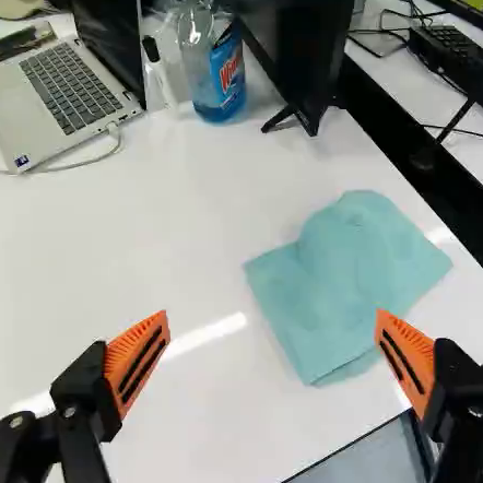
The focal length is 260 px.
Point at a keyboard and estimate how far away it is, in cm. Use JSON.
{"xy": [74, 95], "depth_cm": 45.1}
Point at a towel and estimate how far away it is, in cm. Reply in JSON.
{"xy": [358, 260], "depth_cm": 31.3}
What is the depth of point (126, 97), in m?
0.449
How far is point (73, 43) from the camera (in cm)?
52.2
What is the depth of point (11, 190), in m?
0.383
